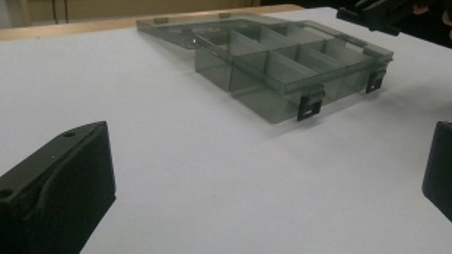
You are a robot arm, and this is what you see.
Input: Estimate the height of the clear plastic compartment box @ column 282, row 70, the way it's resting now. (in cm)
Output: 4.4
